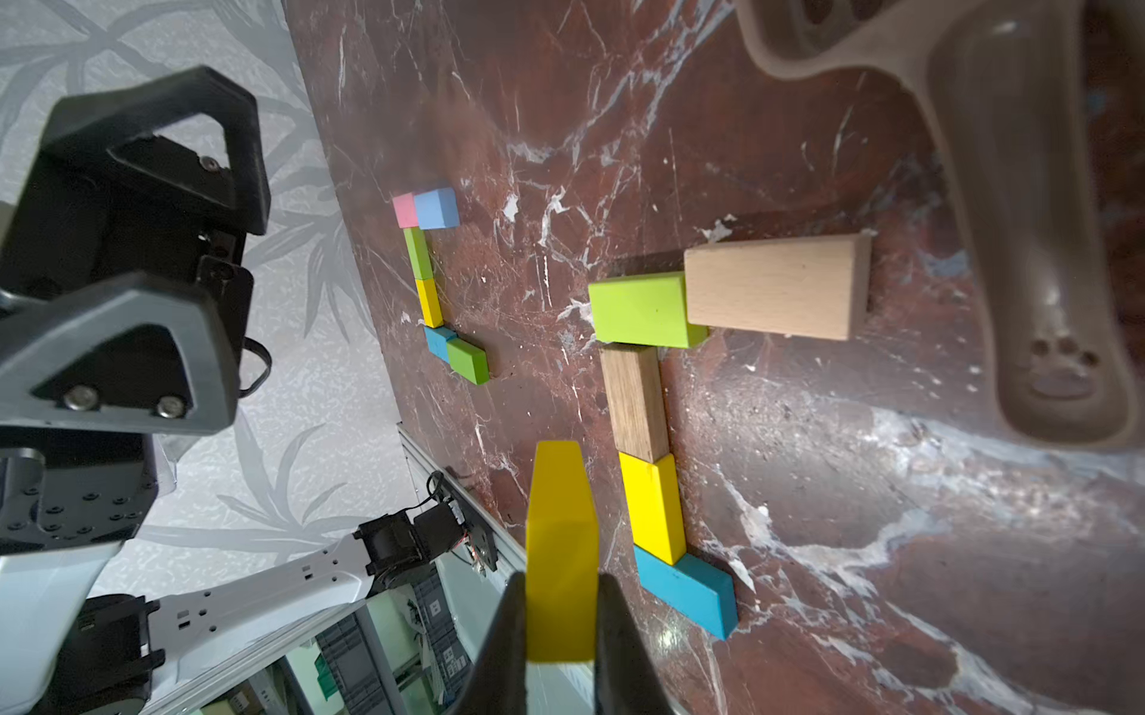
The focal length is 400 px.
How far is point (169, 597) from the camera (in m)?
0.394
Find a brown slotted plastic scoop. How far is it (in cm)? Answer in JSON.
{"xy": [987, 58], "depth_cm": 8.5}
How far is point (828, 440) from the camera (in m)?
0.155
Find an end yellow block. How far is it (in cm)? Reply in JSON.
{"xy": [562, 534], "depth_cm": 8.4}
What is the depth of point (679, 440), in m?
0.217
